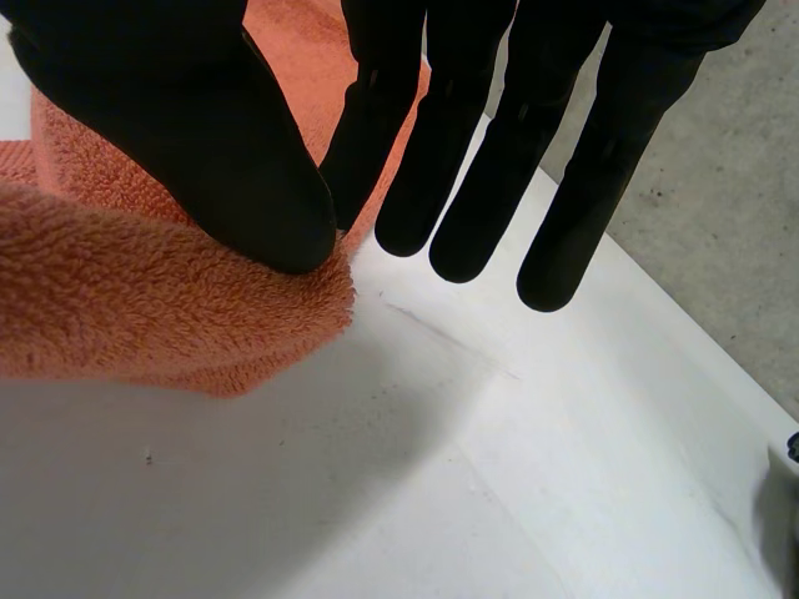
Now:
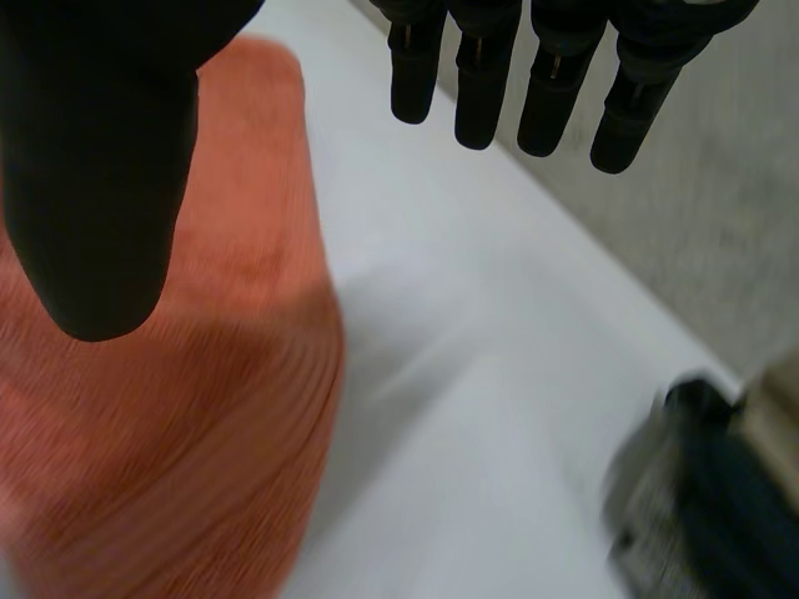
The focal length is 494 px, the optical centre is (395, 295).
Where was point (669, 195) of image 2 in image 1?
[752, 255]
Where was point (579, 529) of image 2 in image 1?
[748, 570]
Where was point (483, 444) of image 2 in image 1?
[639, 462]
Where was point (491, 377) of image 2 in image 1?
[628, 399]
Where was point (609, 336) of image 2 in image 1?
[711, 384]
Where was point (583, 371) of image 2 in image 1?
[700, 411]
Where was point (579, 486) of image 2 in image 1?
[733, 523]
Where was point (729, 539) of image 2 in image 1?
out of view
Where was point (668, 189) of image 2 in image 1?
[751, 248]
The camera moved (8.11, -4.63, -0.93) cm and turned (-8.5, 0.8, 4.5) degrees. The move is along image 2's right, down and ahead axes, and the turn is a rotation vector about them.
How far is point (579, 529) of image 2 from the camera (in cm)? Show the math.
Same point in image 1: (748, 570)
Lens distortion: small
Without the rotation = (748, 570) rotated by (8.5, -0.8, -4.5) degrees = (732, 453)
Parallax in x = 732 − 579 = 153 px
Pixels from centre = 732 − 395 = 337 px
Depth = (focal length × move right − pixels from centre × move ahead) ÷ parallax = (494 × 8.11 − 337 × (-0.93)) ÷ 153 = (4006.34 − (-313.41)) ÷ 153 = 4319.75 ÷ 153 = 28.2 cm
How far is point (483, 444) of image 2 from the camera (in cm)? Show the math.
Same point in image 1: (639, 462)
Lens distortion: small
Without the rotation = (639, 462) rotated by (8.5, -0.8, -4.5) degrees = (631, 365)
Parallax in x = 631 − 483 = 148 px
Pixels from centre = 631 − 395 = 236 px
Depth = (focal length × move right − pixels from centre × move ahead) ÷ parallax = (494 × 8.11 − 236 × (-0.93)) ÷ 148 = (4006.34 − (-219.48)) ÷ 148 = 4225.82 ÷ 148 = 28.6 cm
